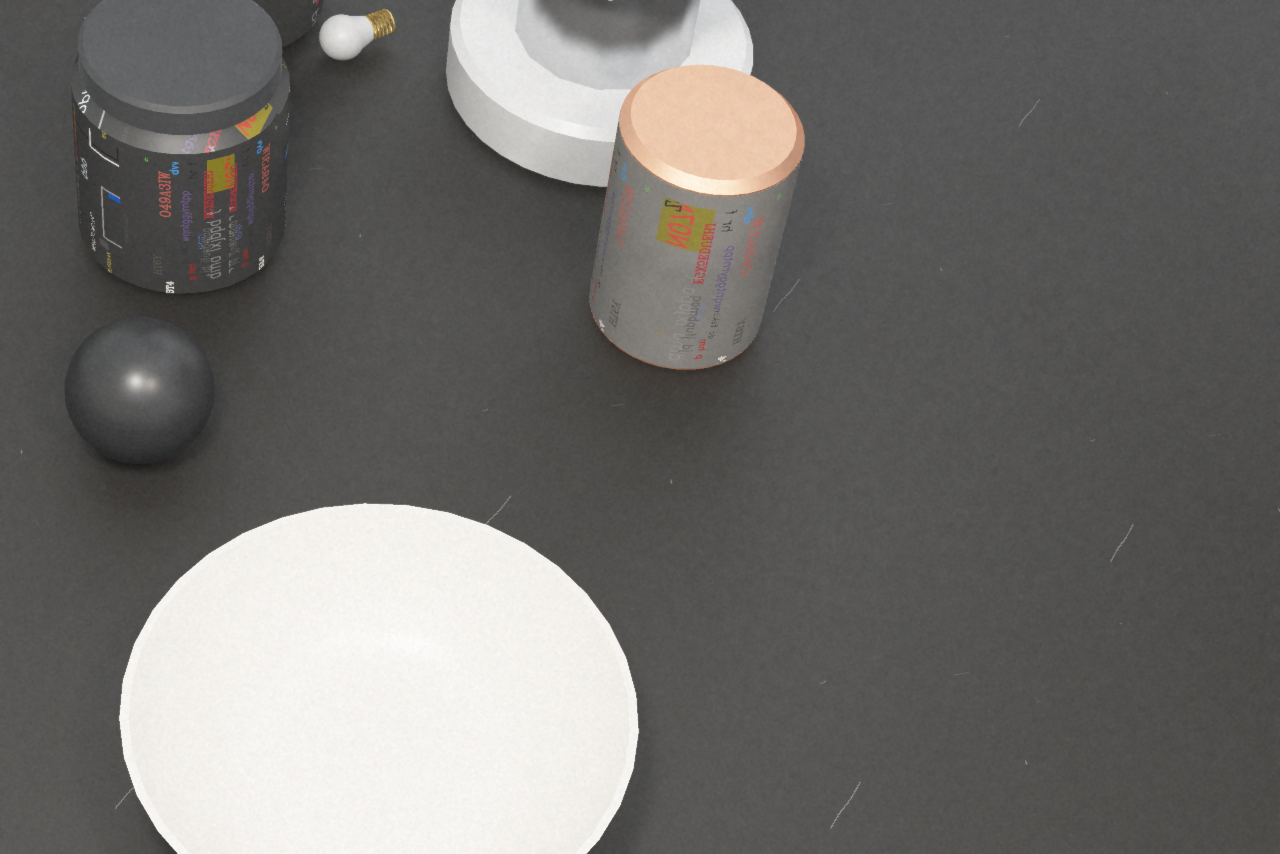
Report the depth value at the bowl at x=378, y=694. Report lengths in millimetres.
approximately 908 millimeters

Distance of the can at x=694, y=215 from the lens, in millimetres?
approximately 963 millimeters

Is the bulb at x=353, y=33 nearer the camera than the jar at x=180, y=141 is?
no

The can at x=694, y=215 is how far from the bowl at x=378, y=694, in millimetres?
approximately 222 millimeters

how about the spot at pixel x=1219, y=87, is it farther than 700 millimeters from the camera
yes

